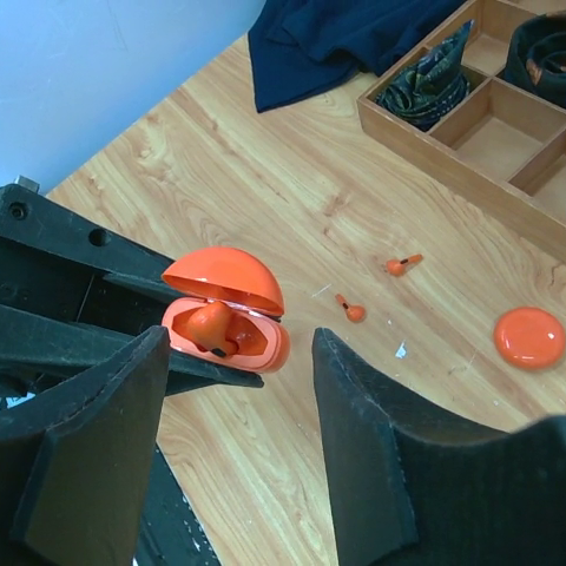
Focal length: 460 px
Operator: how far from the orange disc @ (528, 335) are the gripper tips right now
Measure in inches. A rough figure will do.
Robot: 11 inches
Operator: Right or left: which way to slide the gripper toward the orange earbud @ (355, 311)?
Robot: Right
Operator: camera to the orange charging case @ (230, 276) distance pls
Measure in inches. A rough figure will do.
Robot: 6 inches
